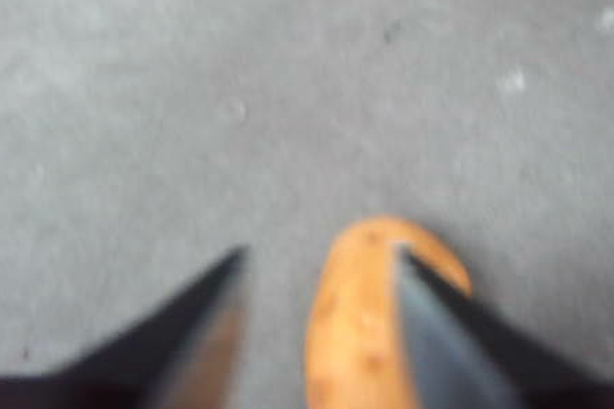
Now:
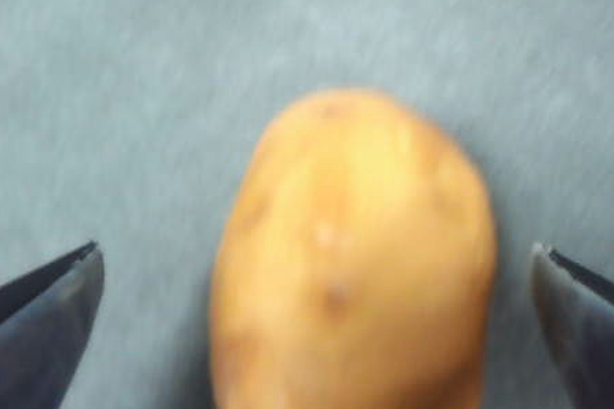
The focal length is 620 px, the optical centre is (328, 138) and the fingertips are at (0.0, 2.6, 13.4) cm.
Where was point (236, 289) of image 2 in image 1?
[319, 352]
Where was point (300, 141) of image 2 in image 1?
[353, 258]
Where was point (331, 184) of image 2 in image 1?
[372, 290]
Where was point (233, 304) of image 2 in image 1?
[318, 360]
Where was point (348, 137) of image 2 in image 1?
[382, 257]
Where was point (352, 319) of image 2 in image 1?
[383, 371]
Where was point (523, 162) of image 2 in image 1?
[514, 252]
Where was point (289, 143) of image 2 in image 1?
[347, 259]
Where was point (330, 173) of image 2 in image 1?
[371, 282]
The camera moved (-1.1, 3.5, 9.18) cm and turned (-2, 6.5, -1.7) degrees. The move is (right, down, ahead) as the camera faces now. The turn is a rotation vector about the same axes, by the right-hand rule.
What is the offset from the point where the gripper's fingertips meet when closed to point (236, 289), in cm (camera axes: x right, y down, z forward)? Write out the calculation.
In image 1: (319, 352)
Lens distortion: small
With the camera's turn undone = (319, 352) rotated by (2, -6.5, 1.7) degrees = (243, 328)
Parallax in y = 328 - 289 = 39 px
Pixels from centre = 328 - 138 = 190 px
Depth = (focal length * move down - pixels from centre * move ahead) / parallax = (620 * 3.5 - 190 * 9.18) / 39 = (2170 - 1744.2) / 39 = 425.8 / 39 = 10.9 cm
Right of the camera = (x - centre x) * depth / focal length = (236 - 328) * 10.9 / 620 = -1.6 cm
Down from the camera = (y - centre y) * depth / focal length = (289 - 138) * 10.9 / 620 = 2.7 cm
Offset = (right, down, depth) - fingertips = (-1.6, 2.7, 10.9) - (0.0, 2.6, 13.4) = (-1.6, 0.1, -2.5) cm
Would the fingertips close on that exact spot? yes
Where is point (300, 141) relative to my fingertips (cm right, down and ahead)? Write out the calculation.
In image 1: (353, 258)
Lens distortion: small
With the camera's turn undone = (353, 258) rotated by (2, -6.5, 1.7) degrees = (279, 236)
Parallax in y = 236 - 141 = 95 px
Pixels from centre = 236 - 138 = 98 px
Depth = (focal length * move down - pixels from centre * move ahead) / parallax = (620 * 3.5 - 98 * 9.18) / 95 = (2170 - 899.64) / 95 = 1270.36 / 95 = 13.4 cm
Right of the camera = (x - centre x) * depth / focal length = (300 - 328) * 13.4 / 620 = -0.6 cm
Down from the camera = (y - centre y) * depth / focal length = (141 - 138) * 13.4 / 620 = 0.1 cm
Offset = (right, down, depth) - fingertips = (-0.6, 0.1, 13.4) - (0.0, 2.6, 13.4) = (-0.6, -2.5, 0.0) cm
Would the fingertips close on that exact spot? no
